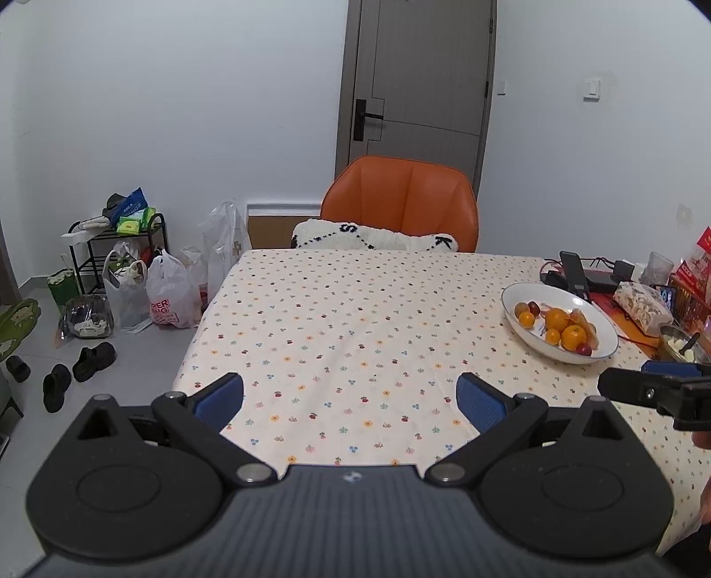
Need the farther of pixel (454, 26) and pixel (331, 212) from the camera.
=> pixel (454, 26)
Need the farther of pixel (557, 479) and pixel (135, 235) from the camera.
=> pixel (135, 235)
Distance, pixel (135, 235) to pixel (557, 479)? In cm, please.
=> 197 cm
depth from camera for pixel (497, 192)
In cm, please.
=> 170 cm
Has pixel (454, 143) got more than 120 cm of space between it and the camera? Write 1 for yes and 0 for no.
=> 1
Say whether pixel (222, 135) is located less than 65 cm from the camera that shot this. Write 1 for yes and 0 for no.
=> 0
